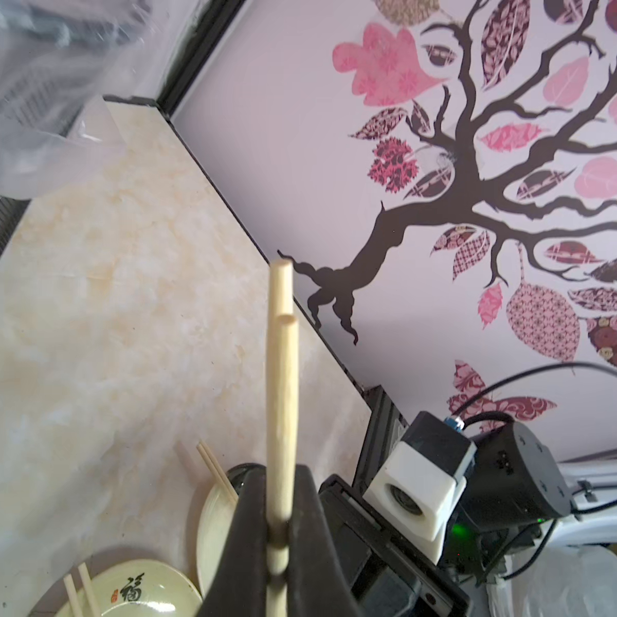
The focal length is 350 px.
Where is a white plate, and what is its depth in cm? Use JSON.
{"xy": [142, 587], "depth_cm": 28.4}
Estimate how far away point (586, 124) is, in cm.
48.9
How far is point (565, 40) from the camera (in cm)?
47.2
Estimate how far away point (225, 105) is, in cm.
71.0
